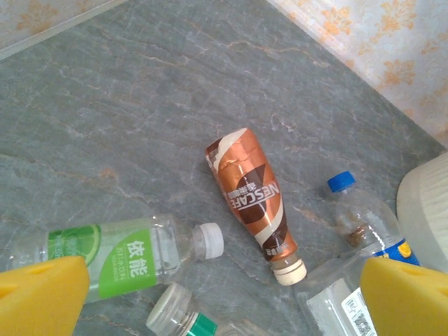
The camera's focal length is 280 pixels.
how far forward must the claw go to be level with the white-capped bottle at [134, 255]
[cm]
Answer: Close to 9 cm.
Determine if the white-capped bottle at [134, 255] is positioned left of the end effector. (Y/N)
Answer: Y
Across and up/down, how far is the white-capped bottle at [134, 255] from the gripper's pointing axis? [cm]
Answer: Move 7 cm to the left and 8 cm down.
